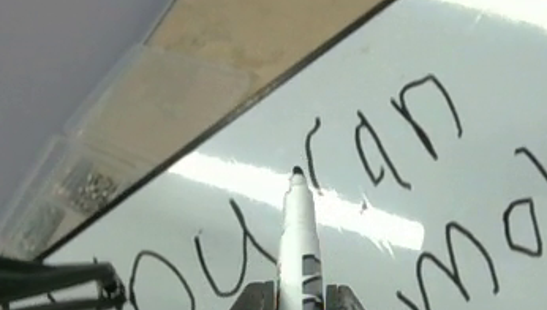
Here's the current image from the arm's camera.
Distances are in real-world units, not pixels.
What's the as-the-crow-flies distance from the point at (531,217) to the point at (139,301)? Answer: 24.5 centimetres
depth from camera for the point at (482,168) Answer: 38.1 centimetres
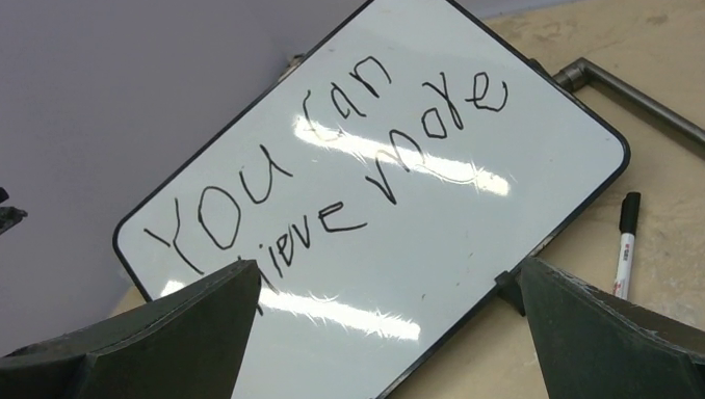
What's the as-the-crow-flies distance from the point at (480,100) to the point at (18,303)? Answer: 74.3 centimetres
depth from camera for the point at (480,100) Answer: 40.8 centimetres
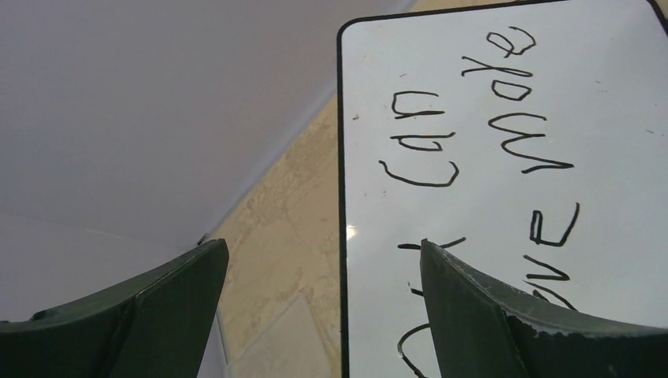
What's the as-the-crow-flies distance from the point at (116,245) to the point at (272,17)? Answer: 51.6 centimetres
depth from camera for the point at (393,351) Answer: 22.5 centimetres
